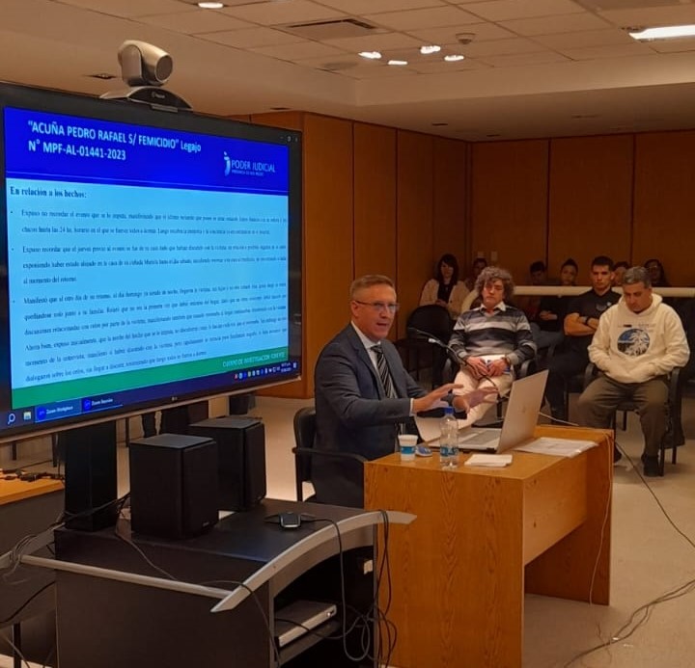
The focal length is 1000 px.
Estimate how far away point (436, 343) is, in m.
4.06
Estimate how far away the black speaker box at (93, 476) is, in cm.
227.1
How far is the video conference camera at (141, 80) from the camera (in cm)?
227.3
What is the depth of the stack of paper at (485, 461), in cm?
348.0
